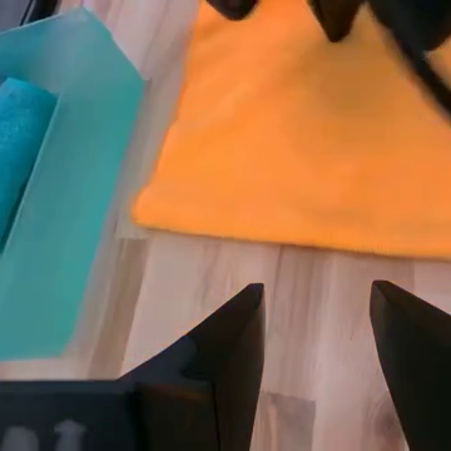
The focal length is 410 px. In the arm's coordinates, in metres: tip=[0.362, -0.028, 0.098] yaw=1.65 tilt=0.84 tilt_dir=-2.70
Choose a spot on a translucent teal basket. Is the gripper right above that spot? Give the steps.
Translucent teal basket: pixel (3, 317)
Spot straight below the gripper: (380, 349)
Offset right in the image ≈ -0.206 m
Offset up in the image ≈ 0.022 m
Image right, in the arm's axes = (cos(yaw), sin(yaw)) = (cos(1.65), sin(1.65)) = (-0.079, 0.997)
Image up, in the arm's axes = (-sin(yaw), cos(yaw)) = (-0.997, -0.079)
Move = offset right × image right + offset up × image up = -0.206 × (-0.079, 0.997) + 0.022 × (-0.997, -0.079) = (-0.006, -0.207) m
Goal = tip + move = (0.362, -0.028) + (-0.006, -0.207) = (0.356, -0.235) m
Distance to move = √((-0.006)² + (-0.207)²) = 0.207 m
Lined up (within 0.02 m)? 0.207 ≥ 0.02, so no
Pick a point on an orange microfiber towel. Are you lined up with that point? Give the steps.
Orange microfiber towel: pixel (315, 157)
Spot straight below the gripper: (380, 349)
Offset right in the image ≈ -0.027 m
Offset up in the image ≈ 0.116 m
Image right, in the arm's axes = (cos(yaw), sin(yaw)) = (cos(1.65), sin(1.65)) = (-0.079, 0.997)
Image up, in the arm's axes = (-sin(yaw), cos(yaw)) = (-0.997, -0.079)
Move = offset right × image right + offset up × image up = -0.027 × (-0.079, 0.997) + 0.116 × (-0.997, -0.079) = (-0.114, -0.036) m
Goal = tip + move = (0.362, -0.028) + (-0.114, -0.036) = (0.248, -0.064) m
Distance to move = √((-0.114)² + (-0.036)²) = 0.120 m
Lined up (within 0.02 m)? 0.120 ≥ 0.02, so no
